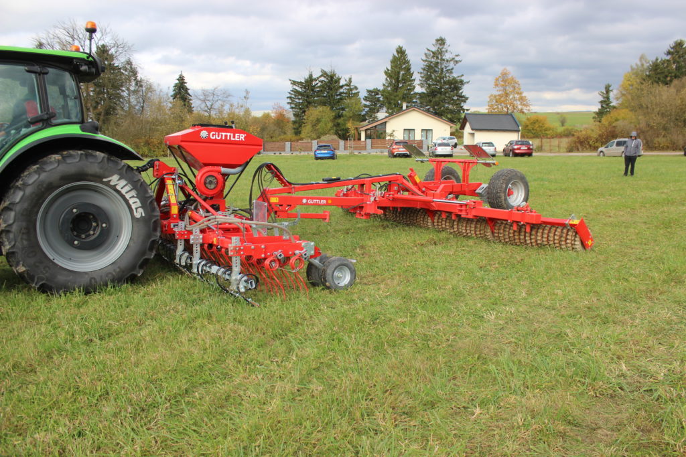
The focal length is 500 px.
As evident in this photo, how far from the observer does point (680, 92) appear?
3906cm

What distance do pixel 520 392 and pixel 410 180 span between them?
514 cm

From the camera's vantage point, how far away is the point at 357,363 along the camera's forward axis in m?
2.92

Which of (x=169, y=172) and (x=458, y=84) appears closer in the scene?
(x=169, y=172)

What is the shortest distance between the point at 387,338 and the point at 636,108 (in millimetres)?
46438

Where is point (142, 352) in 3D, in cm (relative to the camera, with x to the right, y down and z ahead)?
(-124, 77, 306)

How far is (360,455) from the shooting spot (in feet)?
7.12

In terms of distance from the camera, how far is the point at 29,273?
3.79 meters

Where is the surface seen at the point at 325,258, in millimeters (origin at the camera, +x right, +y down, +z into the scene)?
(-152, 268, 4402)

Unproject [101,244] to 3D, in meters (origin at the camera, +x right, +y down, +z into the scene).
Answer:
(-2.05, 0.14, 4.22)

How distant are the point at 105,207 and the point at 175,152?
111cm

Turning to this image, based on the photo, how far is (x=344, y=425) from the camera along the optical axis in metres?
2.35

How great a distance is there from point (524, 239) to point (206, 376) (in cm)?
442

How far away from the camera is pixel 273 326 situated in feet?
11.3

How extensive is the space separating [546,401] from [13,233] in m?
3.81

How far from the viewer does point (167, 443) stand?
7.41 ft

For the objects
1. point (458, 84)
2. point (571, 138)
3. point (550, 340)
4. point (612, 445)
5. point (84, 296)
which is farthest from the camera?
point (458, 84)

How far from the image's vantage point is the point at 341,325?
350 cm

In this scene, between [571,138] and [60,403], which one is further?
[571,138]

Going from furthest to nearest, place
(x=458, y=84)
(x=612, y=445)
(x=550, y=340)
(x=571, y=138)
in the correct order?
(x=458, y=84)
(x=571, y=138)
(x=550, y=340)
(x=612, y=445)

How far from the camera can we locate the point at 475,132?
5241 centimetres

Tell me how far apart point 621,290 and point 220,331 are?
3330 millimetres

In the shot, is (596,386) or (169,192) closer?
(596,386)
